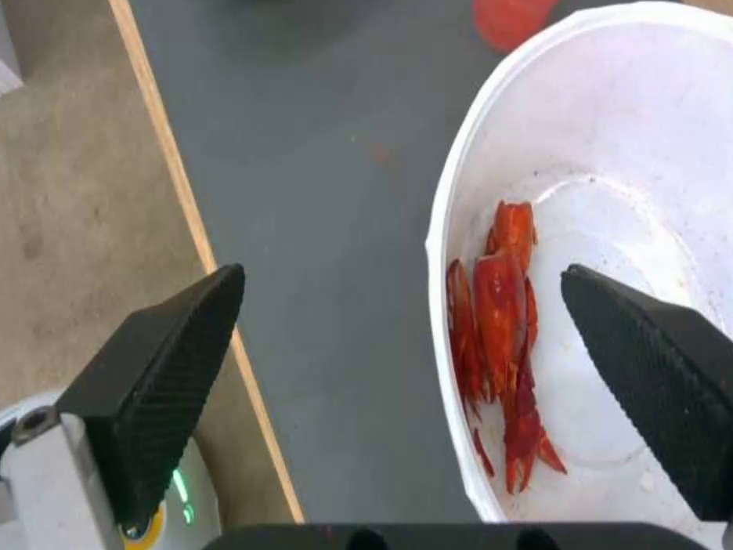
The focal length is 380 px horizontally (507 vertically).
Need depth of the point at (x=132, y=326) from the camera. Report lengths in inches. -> 3.5 inches
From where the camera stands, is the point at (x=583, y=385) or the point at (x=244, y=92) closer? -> the point at (x=583, y=385)
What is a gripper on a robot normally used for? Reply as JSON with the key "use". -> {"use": "grasping and holding objects"}
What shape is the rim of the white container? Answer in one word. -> Round
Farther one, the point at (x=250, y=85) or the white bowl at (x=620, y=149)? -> the point at (x=250, y=85)
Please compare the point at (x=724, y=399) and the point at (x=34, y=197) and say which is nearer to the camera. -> the point at (x=724, y=399)
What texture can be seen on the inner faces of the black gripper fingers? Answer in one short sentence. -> They have a fine ridged texture.
